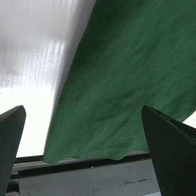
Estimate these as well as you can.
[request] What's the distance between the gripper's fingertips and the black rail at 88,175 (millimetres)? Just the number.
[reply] 177
